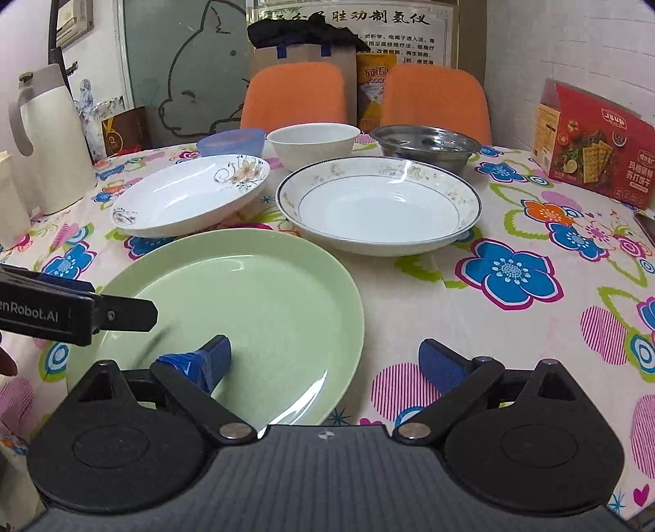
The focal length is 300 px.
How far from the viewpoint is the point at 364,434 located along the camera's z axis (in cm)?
5.6

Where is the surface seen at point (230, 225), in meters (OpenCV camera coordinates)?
(-0.092, -0.040, 0.279)

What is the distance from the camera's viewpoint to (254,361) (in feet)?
0.53

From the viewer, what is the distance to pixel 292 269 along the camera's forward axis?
0.714 feet

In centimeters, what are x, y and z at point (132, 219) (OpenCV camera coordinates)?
(-21.2, -5.2, 28.1)

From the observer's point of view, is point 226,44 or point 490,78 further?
point 226,44

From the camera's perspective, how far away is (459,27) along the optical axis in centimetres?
97.1

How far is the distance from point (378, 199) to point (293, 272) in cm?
14.0

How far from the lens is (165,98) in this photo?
1388 millimetres

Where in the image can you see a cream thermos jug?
(46, 139)

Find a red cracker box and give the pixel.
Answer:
(593, 148)

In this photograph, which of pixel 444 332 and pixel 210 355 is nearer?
pixel 210 355

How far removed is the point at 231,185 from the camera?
0.34 meters

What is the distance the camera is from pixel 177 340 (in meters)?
0.17

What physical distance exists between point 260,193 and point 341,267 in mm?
187

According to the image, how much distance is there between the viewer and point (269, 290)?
206 mm

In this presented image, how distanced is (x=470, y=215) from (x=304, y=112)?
814mm

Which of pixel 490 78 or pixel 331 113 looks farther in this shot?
pixel 490 78

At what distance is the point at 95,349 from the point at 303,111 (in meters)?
0.92
